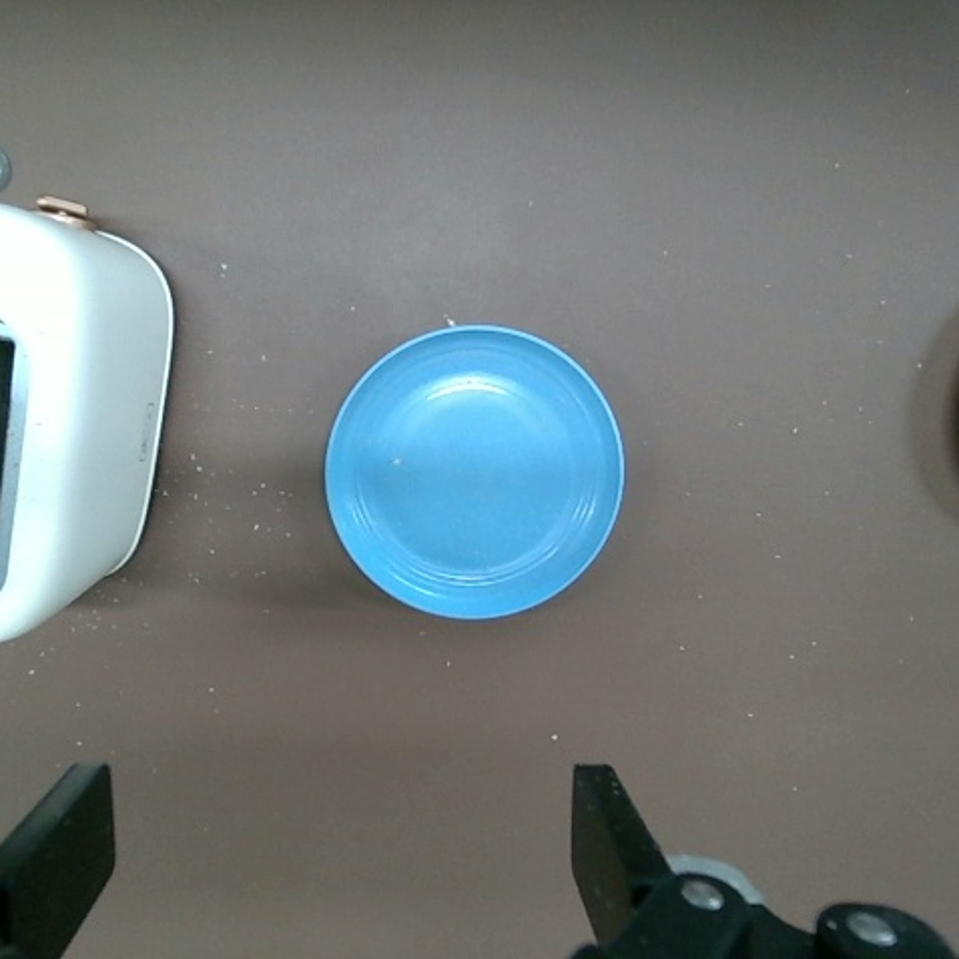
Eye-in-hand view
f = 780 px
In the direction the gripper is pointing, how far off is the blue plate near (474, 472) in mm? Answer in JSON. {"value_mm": 374}
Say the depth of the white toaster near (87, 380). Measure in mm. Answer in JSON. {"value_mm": 380}
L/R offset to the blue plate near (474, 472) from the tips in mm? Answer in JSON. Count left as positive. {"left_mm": -65}
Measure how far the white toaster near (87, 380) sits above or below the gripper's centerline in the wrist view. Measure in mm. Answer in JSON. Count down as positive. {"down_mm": -95}
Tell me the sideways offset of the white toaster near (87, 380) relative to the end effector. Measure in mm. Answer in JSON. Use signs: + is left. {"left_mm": 141}
